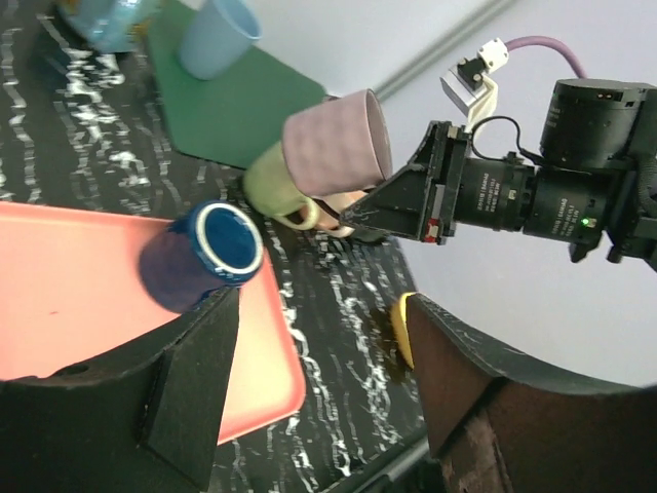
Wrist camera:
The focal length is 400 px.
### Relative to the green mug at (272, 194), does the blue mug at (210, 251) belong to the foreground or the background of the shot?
the foreground

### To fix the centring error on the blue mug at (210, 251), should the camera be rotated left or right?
left

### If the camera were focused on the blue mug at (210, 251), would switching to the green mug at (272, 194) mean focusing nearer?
no

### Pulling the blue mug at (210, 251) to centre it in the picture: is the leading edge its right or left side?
right

